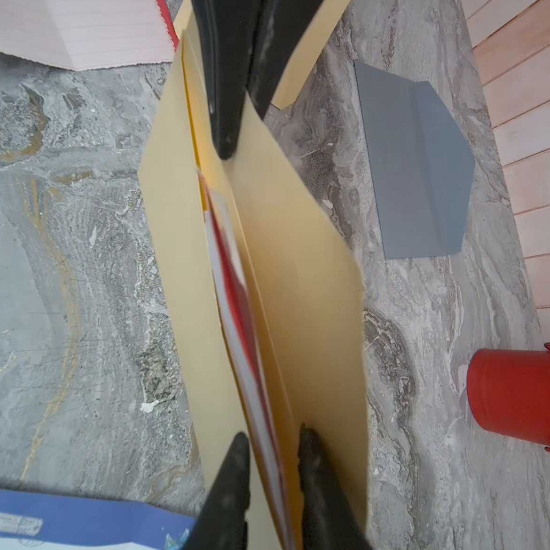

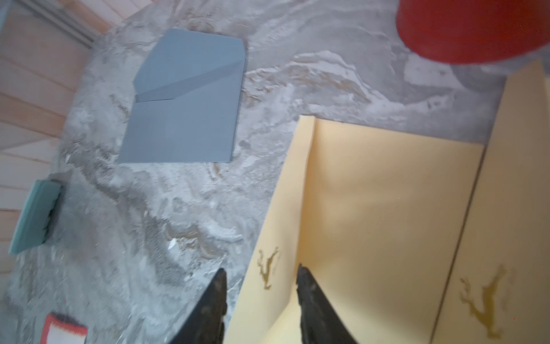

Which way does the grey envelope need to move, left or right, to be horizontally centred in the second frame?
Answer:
Right
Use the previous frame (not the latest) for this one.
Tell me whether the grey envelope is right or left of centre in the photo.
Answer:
Right
